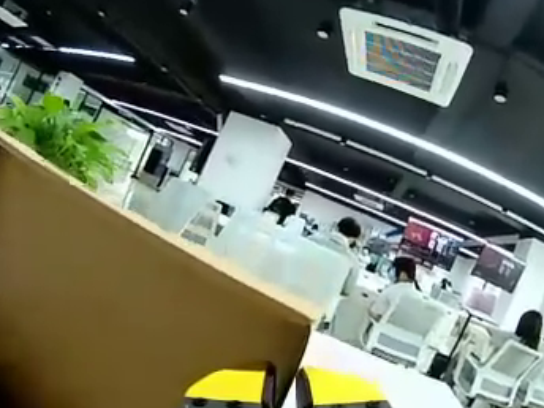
[request] Would you say the spot at pixel (299,249) is behind the spot at pixel (522,95), depth-wise, from the camera's view? True or false?
[reply] False.
[request] Is the spot at pixel (188,141) more distant from the camera than 2 m? True or false?
[reply] True.
[request] Give me the direct distance from the spot at pixel (483,78) to the spot at pixel (522,95). [m]
[reply] 0.39
[request] Work out whether the spot at pixel (78,76) or the spot at pixel (483,78) is the more distant one.
[reply] spot at pixel (78,76)
